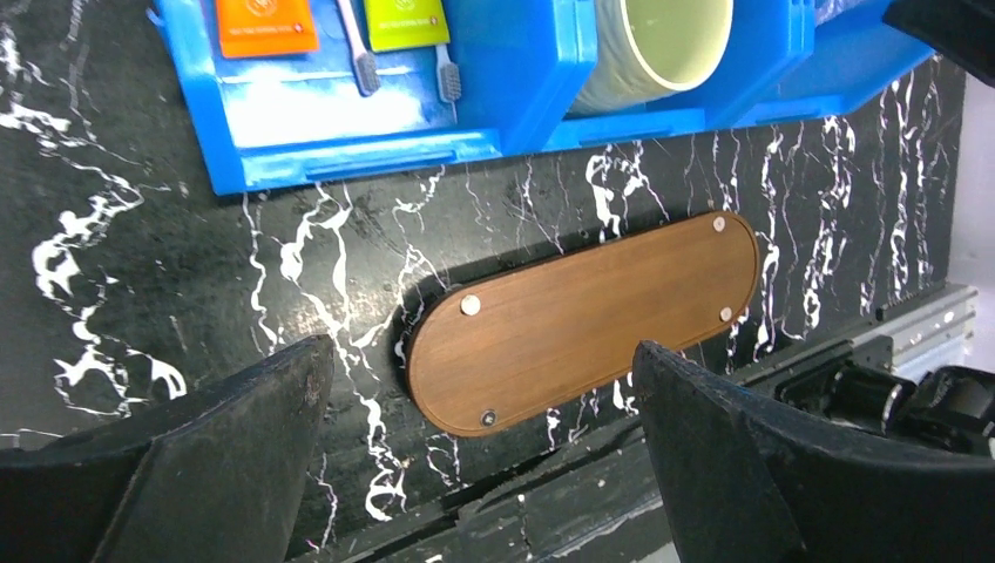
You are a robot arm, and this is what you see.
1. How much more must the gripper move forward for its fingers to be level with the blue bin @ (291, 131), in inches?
6.2 inches
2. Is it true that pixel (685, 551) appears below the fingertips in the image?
Yes
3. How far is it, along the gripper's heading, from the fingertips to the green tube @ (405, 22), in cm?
20.4 centimeters
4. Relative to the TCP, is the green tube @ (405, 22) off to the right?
No
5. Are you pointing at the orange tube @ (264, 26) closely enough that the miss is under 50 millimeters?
No
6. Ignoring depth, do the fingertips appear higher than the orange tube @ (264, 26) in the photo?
No
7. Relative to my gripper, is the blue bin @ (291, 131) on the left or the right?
Left
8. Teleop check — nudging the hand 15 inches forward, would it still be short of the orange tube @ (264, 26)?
No
